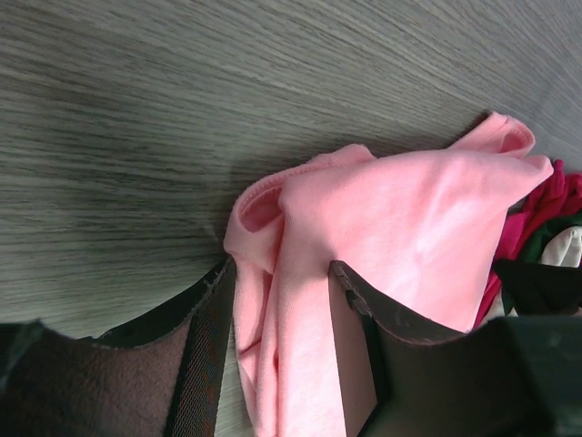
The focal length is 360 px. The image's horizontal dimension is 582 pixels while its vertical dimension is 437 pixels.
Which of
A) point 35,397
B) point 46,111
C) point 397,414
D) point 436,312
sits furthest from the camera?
point 436,312

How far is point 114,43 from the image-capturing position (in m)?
0.093

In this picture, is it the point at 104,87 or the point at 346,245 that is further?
the point at 346,245

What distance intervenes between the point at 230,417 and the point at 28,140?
0.178 m

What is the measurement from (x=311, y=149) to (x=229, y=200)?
0.042 metres

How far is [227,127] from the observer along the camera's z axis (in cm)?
12.4

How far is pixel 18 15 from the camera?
3.15 inches

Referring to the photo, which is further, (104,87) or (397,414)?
(104,87)

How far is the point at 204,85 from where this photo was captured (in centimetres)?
11.2

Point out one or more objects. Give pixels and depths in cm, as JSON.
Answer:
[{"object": "light pink t-shirt", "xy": [400, 227], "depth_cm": 16.7}]

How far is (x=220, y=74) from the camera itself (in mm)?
114

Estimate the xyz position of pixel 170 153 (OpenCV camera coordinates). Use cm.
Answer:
(-3.9, -2.2, 11.5)

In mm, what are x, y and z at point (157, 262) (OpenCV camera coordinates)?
(-49, 15, 130)

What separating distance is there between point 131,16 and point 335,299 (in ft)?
0.333

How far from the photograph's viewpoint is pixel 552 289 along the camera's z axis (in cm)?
29.0

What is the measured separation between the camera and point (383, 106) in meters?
0.169

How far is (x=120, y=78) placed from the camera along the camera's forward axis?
9.7cm
